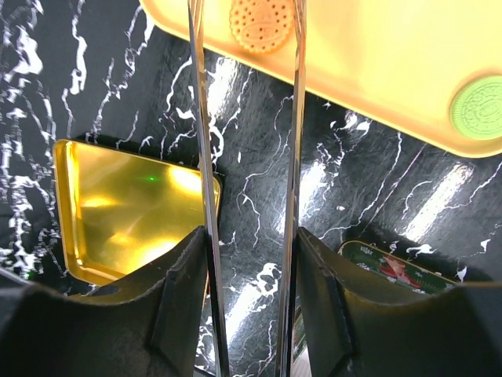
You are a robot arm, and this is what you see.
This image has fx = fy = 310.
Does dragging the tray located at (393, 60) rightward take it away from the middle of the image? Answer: yes
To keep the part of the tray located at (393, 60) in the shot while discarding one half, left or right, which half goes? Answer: left
